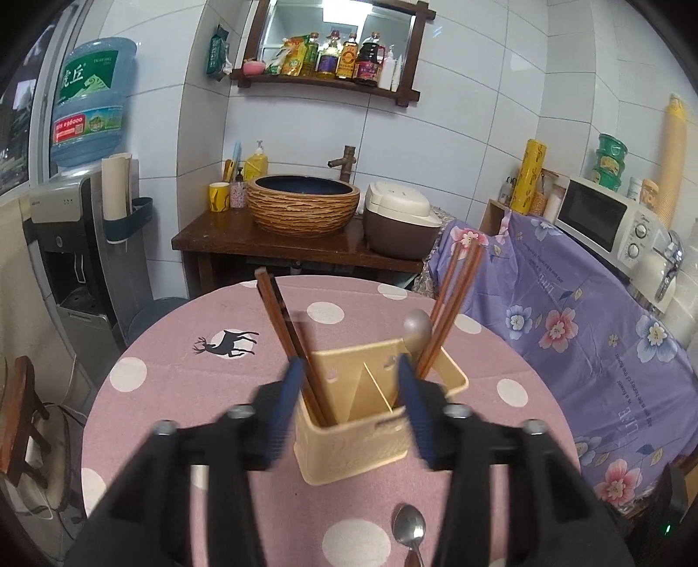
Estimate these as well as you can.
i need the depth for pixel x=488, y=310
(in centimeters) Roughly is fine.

It's about 80 cm away.

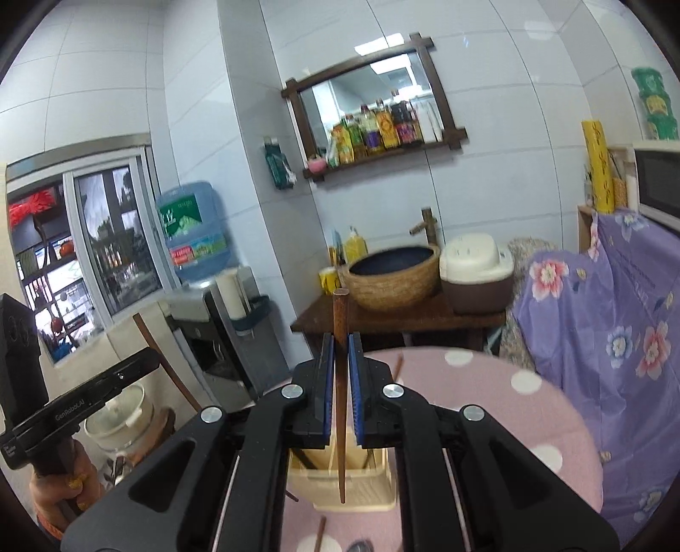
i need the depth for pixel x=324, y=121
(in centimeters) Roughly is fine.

It's about 112 cm away.

